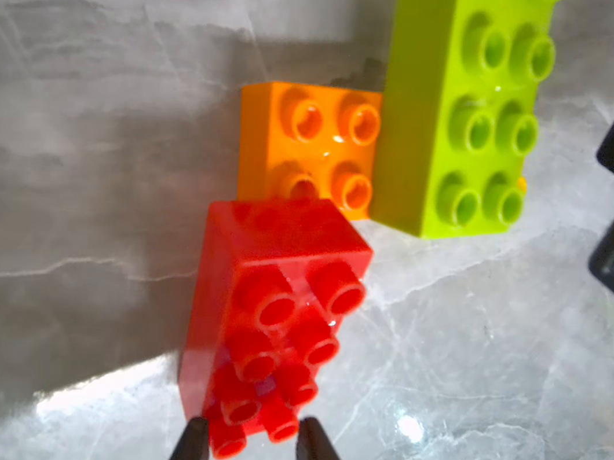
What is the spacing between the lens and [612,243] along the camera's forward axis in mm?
100

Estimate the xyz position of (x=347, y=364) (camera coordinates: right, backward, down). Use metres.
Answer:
(0.014, -0.151, 0.047)

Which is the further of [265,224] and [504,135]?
[504,135]

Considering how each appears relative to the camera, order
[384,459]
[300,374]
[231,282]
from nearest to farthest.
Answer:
[231,282] < [300,374] < [384,459]

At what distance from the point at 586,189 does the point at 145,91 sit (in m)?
0.206

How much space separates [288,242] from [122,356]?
0.062m

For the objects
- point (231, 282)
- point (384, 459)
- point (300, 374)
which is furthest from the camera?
point (384, 459)

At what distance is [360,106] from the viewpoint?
99 millimetres

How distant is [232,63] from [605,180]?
19.9 cm

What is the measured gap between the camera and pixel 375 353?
15.8 centimetres

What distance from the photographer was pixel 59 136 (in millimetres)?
83

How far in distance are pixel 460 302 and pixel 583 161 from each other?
87mm

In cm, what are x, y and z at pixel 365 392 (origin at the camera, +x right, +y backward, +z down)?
(2.1, -16.0, 6.0)

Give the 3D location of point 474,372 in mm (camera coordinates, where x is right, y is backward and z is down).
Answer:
(76, -196, 62)

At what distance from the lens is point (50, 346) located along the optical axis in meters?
0.092

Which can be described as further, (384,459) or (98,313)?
(384,459)

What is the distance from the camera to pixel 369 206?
0.360 ft

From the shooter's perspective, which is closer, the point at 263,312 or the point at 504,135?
the point at 263,312

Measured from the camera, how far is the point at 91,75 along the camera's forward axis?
0.274 feet

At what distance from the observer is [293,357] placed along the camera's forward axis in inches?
3.64

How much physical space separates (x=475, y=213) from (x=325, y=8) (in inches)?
2.60

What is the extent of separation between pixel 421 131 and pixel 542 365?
0.186 meters

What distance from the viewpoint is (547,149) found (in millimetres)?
182
